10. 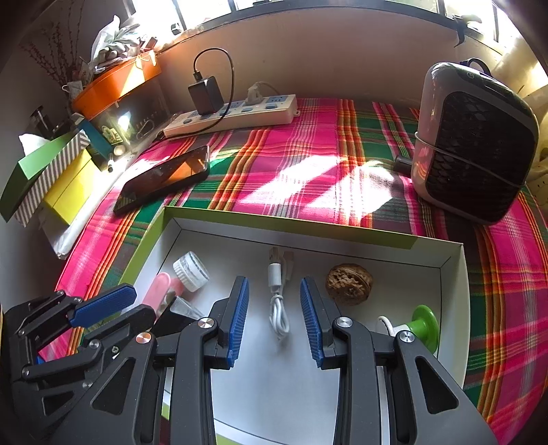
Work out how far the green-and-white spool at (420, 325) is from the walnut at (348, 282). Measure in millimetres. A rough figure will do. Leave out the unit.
51
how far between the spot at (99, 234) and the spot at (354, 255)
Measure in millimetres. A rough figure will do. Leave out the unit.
331
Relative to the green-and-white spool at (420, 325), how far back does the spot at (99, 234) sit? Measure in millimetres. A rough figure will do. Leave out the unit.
153
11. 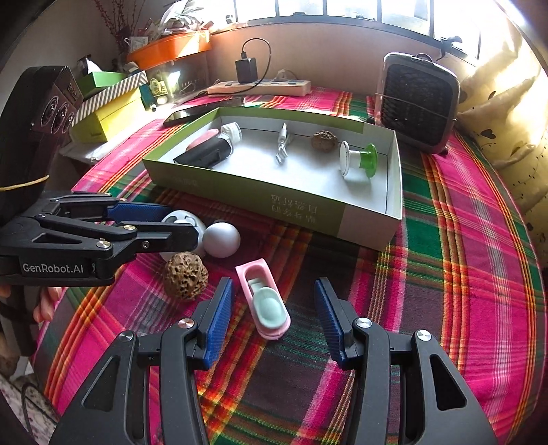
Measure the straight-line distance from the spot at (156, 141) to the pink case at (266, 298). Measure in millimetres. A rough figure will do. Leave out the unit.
335
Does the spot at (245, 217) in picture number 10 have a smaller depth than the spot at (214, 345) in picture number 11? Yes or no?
no
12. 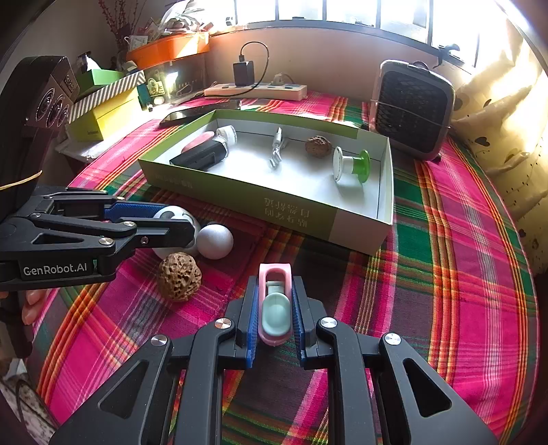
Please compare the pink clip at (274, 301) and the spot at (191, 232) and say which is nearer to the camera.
pink clip at (274, 301)
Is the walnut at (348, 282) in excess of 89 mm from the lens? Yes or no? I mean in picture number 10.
yes
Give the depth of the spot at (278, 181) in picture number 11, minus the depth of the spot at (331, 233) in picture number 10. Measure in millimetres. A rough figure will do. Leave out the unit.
62
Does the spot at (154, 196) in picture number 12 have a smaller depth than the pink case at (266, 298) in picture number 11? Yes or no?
no
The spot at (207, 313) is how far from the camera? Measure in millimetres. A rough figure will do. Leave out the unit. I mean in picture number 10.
144
